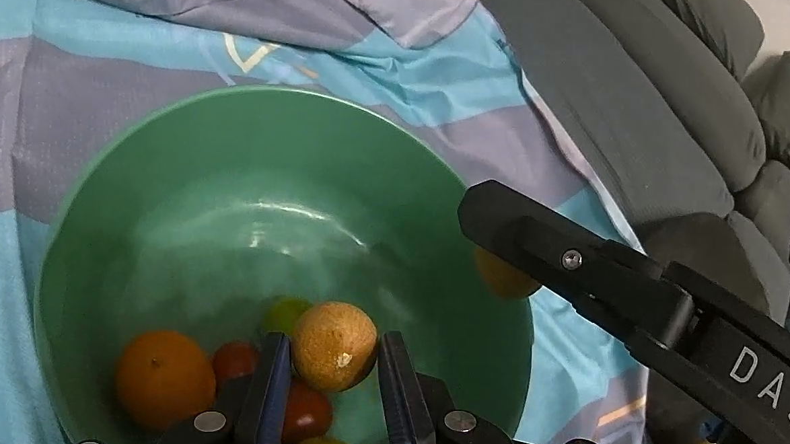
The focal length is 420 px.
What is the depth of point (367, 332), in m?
0.117
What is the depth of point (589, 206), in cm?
49.6
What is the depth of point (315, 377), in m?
0.113
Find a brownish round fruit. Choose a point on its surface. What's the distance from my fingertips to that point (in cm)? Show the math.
Where the fingertips would meet: at (336, 344), depth ≈ 13.1 cm
Brownish round fruit: at (334, 346), depth ≈ 11.2 cm
Forward = object depth - fingertip depth = 11.2 - 13.1 = -1.9 cm
Right of the fingertips ≈ -0.1 cm
Down from the fingertips ≈ -0.4 cm
Straight-line distance = sqrt(forward^2 + right^2 + down^2) = sqrt((-1.9)^2 + (-0.1)^2 + (-0.4)^2) = 1.9 cm
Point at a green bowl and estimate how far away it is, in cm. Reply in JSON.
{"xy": [84, 206], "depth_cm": 13.9}
